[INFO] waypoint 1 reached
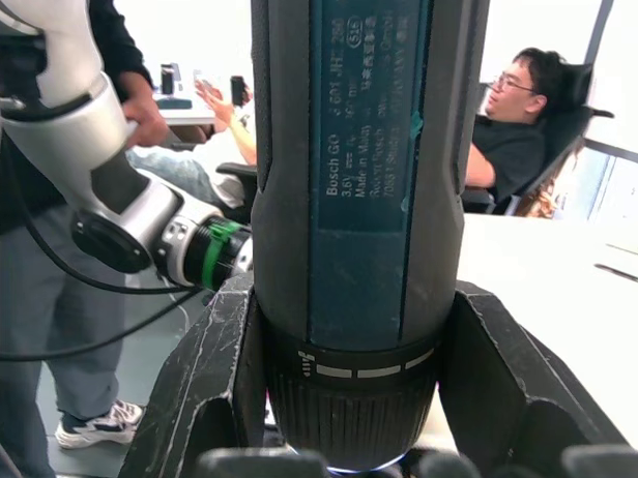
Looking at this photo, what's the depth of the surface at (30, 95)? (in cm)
23.5
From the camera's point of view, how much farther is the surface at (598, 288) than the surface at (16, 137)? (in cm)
20.1
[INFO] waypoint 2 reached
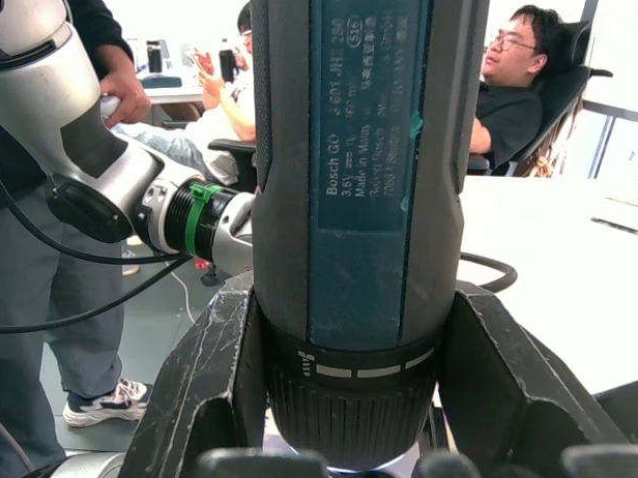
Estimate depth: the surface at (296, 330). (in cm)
7.1
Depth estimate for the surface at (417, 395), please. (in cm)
7.9
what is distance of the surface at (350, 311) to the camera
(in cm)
6.6
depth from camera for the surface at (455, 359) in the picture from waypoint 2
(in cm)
7.8
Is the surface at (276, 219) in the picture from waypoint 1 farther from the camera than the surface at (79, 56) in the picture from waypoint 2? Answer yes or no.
no
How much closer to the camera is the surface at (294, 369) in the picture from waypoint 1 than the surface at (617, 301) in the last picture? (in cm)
27.0
